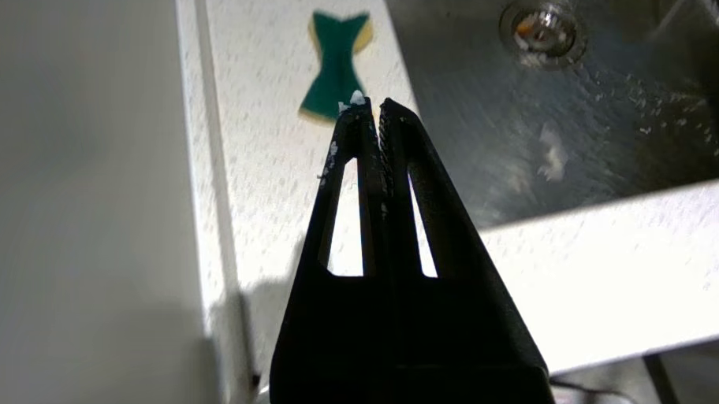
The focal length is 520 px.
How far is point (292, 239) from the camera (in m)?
0.354
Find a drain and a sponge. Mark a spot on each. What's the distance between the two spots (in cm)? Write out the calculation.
Drain: pixel (540, 32), depth ~ 67.3 cm
Sponge: pixel (340, 36), depth ~ 40.8 cm
Offset in the image plane ~ 27.3 cm
Depth offset = 67.3 - 40.8 = 26.5 cm
Distance = sqrt(offset in the image plane**2 + depth offset**2) = sqrt(27.3**2 + 26.5**2) = 38.0 cm
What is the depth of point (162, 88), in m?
0.338
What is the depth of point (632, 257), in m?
0.338
